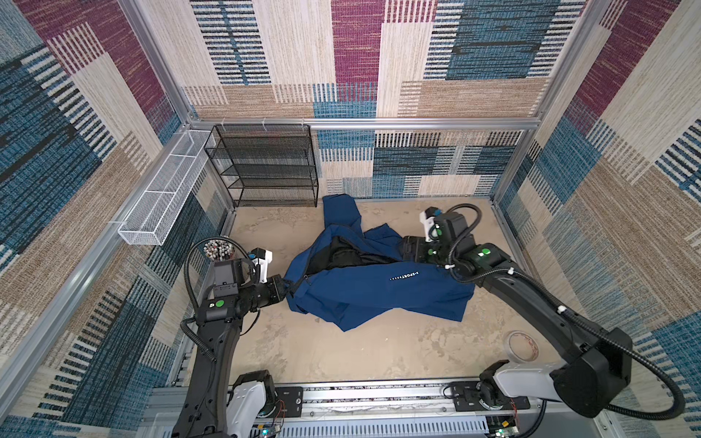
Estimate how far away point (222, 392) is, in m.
0.447
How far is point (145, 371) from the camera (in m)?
0.753
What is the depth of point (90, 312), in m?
0.599
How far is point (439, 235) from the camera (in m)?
0.623
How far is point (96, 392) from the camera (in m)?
0.611
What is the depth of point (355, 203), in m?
1.212
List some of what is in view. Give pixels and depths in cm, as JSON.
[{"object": "white wire mesh basket", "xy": [149, 222], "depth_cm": 71.3}, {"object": "black wire mesh shelf", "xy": [260, 165], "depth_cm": 111.9}]
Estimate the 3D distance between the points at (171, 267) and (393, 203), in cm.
86.6
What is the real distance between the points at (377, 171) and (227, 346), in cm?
86.0
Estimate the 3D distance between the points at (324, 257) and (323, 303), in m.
0.149
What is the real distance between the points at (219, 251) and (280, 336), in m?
0.324
